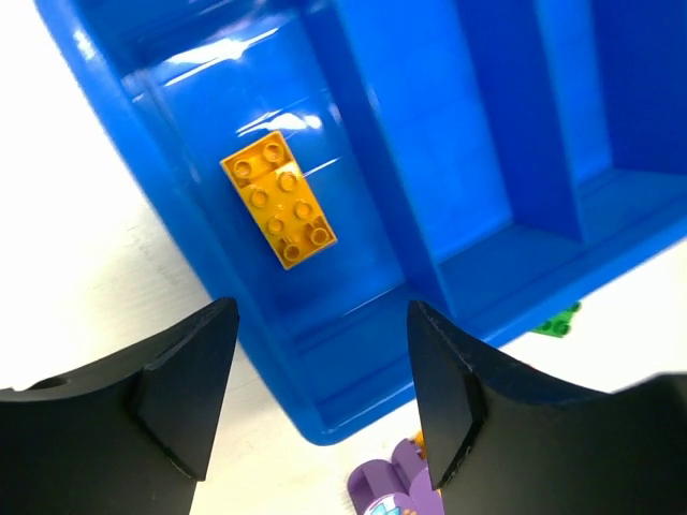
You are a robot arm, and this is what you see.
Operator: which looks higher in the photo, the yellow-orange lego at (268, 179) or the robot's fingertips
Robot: In the photo, the yellow-orange lego at (268, 179) appears higher than the robot's fingertips.
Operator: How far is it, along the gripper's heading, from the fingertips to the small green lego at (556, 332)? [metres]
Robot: Estimated 0.054 m.
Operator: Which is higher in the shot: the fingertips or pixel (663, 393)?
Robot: In the shot, the fingertips appear higher than pixel (663, 393).
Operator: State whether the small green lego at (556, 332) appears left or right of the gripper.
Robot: right
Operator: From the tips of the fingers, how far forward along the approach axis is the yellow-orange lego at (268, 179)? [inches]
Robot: 3.1 in forward.
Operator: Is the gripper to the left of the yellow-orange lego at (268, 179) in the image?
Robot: No.
